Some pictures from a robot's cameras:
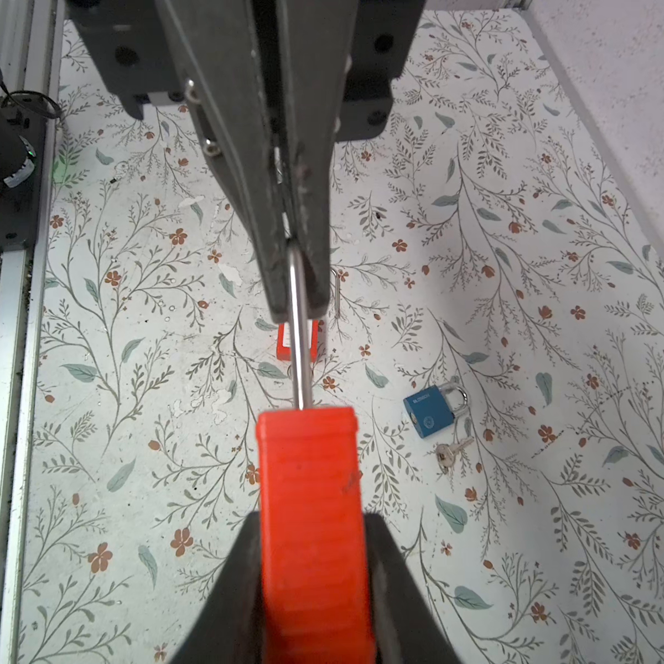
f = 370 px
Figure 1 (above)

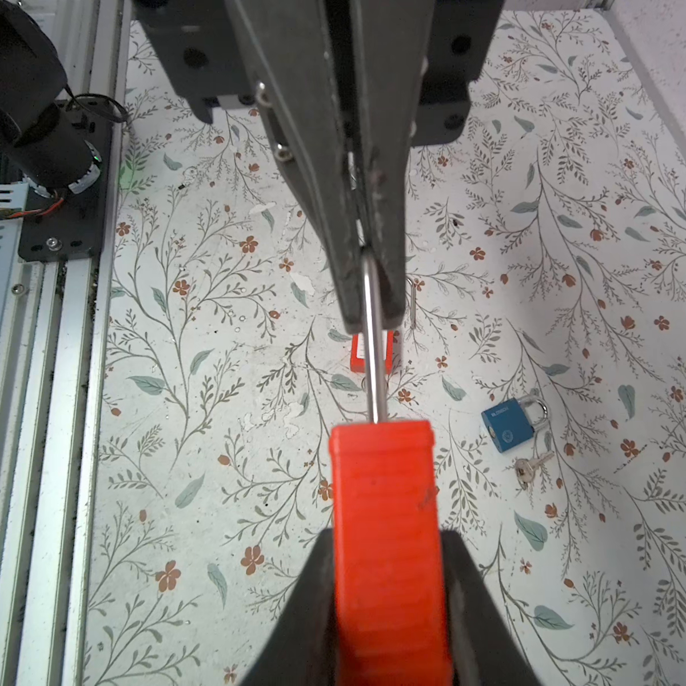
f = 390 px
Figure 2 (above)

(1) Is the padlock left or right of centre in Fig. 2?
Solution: right
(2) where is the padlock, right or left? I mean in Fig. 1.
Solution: right
